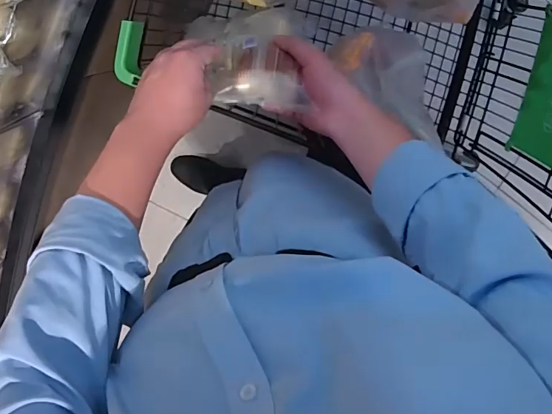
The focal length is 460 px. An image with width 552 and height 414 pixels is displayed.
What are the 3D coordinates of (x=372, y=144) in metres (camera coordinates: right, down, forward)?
(0.100, -0.066, 0.463)

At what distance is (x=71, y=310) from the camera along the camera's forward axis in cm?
29.9

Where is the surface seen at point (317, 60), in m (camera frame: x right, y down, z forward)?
(0.050, -0.170, 0.506)

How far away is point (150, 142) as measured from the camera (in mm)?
405

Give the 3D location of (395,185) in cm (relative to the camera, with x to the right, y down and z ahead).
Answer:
(11.2, -2.2, 41.8)

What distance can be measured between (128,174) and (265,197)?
5.68 inches

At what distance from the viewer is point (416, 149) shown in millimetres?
413

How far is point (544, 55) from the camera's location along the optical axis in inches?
26.00

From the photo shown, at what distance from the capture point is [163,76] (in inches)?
17.44

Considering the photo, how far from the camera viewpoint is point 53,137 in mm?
677

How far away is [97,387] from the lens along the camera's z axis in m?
0.300

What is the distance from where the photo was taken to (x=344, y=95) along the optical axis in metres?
0.486

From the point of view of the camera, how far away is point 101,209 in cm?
34.8
